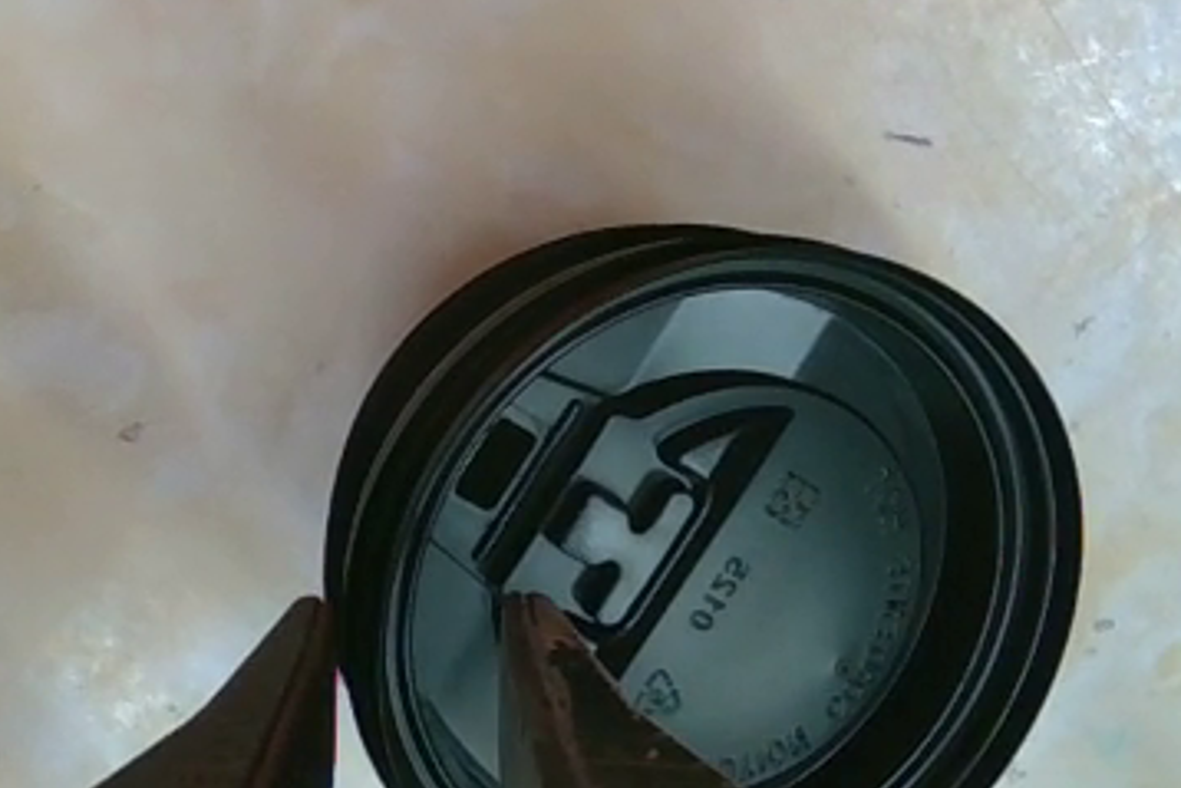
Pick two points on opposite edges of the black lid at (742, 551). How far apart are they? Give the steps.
Real span ≈ 9.5 cm
Edge pixels: (328, 586), (1077, 524)
Span in the image = sqrt((1077 - 328)^2 + (586 - 524)^2) = 752 px
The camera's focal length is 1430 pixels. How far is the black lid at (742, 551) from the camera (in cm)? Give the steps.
Depth = focal length * real span / span in the image = 1430 * 9.5 / 752 = 18.1 cm
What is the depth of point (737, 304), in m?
0.17
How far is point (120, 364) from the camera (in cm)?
23.0
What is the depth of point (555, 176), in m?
0.22
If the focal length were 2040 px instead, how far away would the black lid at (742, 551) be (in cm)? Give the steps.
Depth = focal length * real span / span in the image = 2040 * 9.5 / 752 = 25.8 cm
